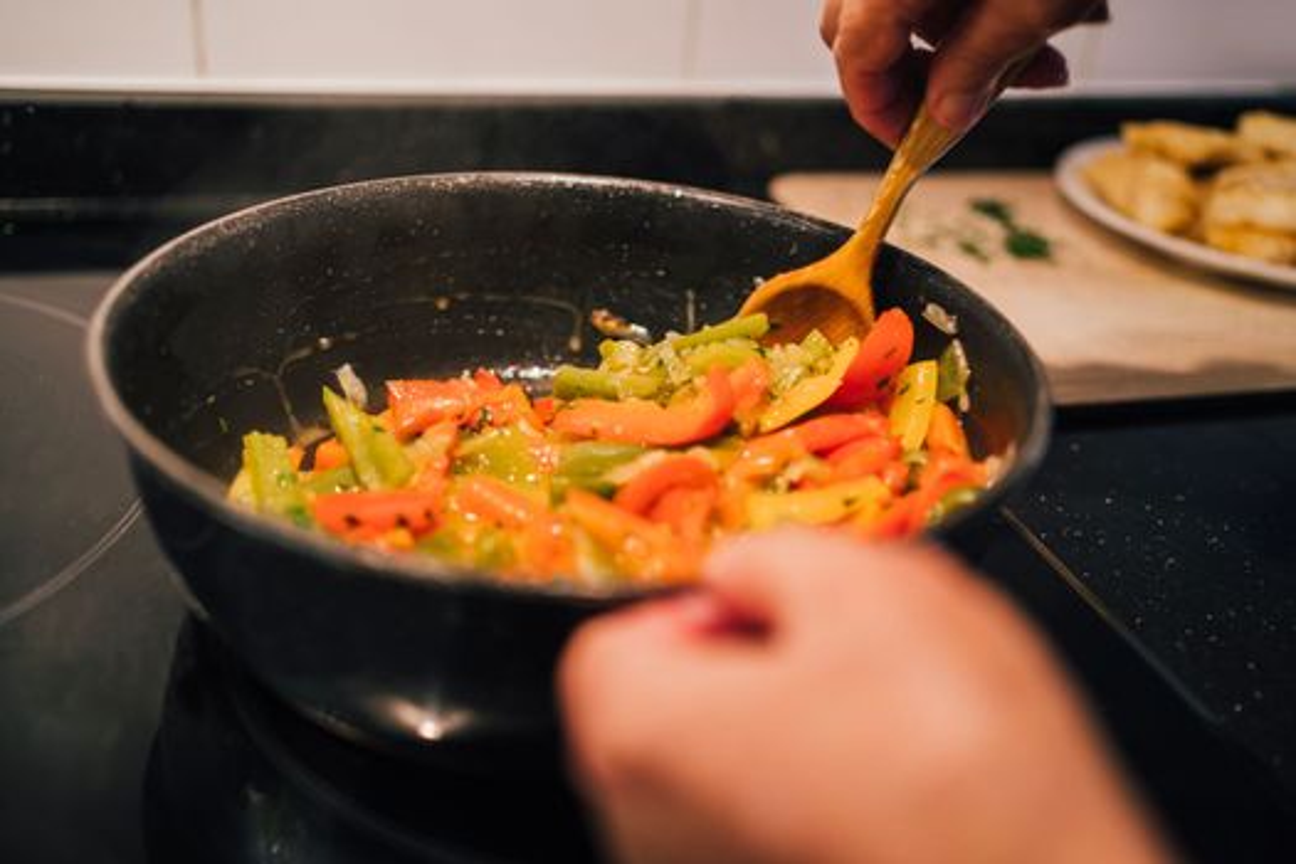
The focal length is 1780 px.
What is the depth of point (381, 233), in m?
0.559
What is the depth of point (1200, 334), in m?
0.710
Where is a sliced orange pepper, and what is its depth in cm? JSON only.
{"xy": [652, 418], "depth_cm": 53.2}
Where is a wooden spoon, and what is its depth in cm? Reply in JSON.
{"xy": [852, 262], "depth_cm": 54.4}
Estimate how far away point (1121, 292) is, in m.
0.743
